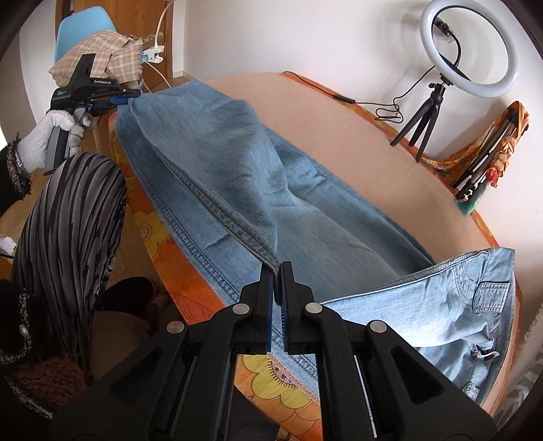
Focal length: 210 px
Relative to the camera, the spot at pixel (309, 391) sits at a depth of 14.6 centimeters.
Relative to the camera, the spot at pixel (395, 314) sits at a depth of 18.4 centimeters.
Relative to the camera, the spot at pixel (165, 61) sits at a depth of 114.4 centimeters.
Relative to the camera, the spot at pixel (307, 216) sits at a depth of 25.1 centimeters.
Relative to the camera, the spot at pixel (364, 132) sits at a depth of 43.4 centimeters.
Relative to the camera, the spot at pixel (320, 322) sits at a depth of 7.0 centimeters.
